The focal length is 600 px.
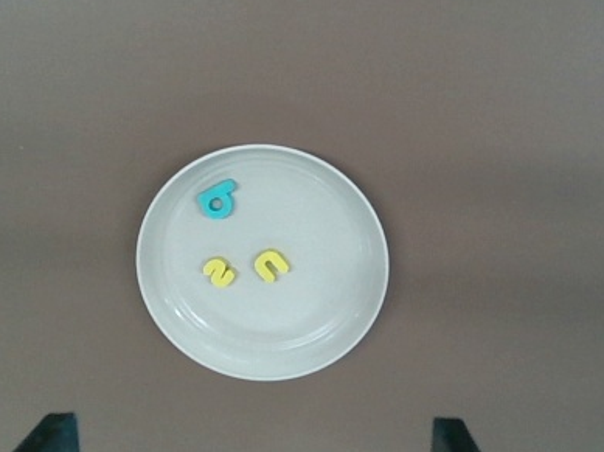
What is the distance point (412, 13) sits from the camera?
1.423ft

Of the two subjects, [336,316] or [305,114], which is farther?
[336,316]

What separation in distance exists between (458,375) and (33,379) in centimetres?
37.9

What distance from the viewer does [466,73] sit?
17.52 inches

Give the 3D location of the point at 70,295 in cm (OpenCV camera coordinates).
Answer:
(-19.9, 6.0, 51.6)

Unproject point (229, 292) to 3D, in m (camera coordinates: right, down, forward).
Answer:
(-0.061, 0.055, 0.502)

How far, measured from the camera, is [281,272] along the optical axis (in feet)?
1.619

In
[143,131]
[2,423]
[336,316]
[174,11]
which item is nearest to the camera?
[174,11]

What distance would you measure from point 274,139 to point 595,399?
35.6 cm

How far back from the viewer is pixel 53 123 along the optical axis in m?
0.471

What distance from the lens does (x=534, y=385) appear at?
1.707ft

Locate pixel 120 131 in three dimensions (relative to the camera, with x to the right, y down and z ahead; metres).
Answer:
(-0.143, -0.075, 0.470)

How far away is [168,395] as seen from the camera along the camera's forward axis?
1.778 ft

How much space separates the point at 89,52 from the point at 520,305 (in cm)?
39.9

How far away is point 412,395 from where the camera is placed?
0.529m

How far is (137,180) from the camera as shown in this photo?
482 mm

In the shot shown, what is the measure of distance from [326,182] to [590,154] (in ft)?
0.669

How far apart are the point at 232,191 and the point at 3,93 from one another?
195 mm

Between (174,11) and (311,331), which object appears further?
(311,331)

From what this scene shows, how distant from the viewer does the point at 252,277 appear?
497mm

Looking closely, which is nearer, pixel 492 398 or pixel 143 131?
pixel 143 131

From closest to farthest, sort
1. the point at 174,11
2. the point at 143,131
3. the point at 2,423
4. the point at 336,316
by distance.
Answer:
the point at 174,11
the point at 143,131
the point at 336,316
the point at 2,423

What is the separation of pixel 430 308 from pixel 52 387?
0.346 m
